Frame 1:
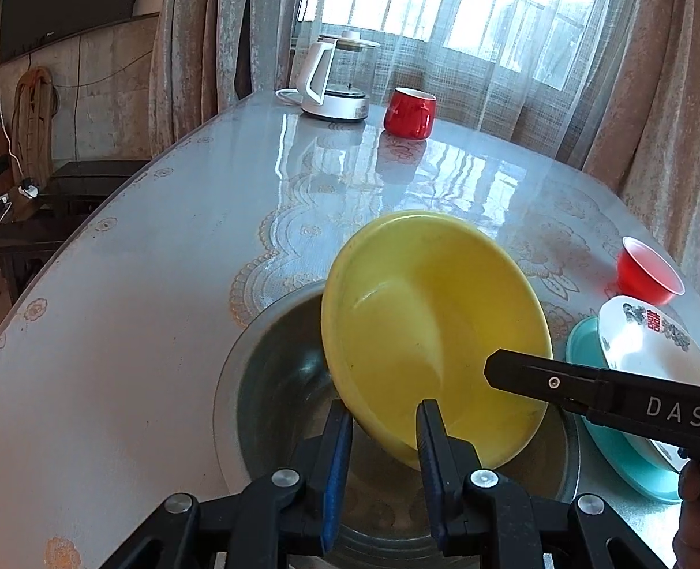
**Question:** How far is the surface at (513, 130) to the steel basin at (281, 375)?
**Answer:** around 118.4 cm

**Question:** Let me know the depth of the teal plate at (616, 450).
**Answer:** around 17.5 cm

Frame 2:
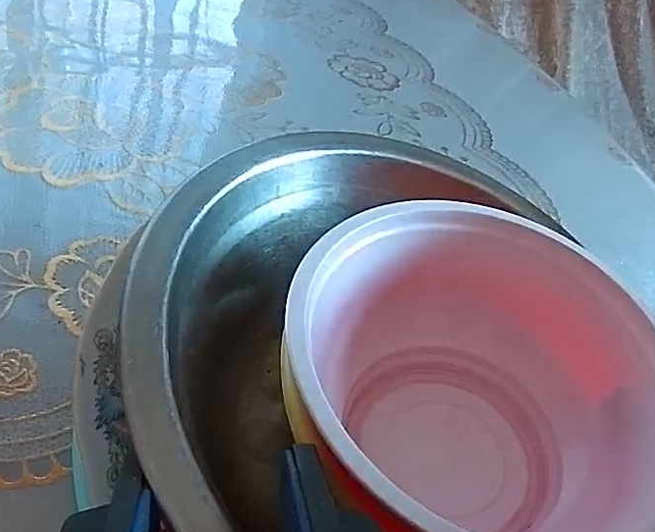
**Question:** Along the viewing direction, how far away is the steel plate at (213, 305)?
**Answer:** around 14.9 cm

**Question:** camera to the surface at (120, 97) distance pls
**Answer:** around 32.6 cm

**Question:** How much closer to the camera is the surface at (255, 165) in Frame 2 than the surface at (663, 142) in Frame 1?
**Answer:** 50.2 cm

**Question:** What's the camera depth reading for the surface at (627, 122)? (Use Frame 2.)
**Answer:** around 122.4 cm

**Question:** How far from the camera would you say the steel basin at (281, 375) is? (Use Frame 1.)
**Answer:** around 17.4 cm

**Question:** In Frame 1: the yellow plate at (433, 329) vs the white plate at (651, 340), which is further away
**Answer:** the white plate

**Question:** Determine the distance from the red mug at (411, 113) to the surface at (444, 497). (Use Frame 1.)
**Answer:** around 61.8 cm

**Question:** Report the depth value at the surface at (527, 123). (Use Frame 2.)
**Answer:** around 48.6 cm

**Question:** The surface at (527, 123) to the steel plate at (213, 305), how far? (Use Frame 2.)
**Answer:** around 41.4 cm

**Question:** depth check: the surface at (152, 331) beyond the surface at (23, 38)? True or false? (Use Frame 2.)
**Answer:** false

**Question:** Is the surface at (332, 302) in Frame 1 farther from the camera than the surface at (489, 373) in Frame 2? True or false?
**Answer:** false

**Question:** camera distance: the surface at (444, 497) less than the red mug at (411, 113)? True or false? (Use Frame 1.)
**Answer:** true

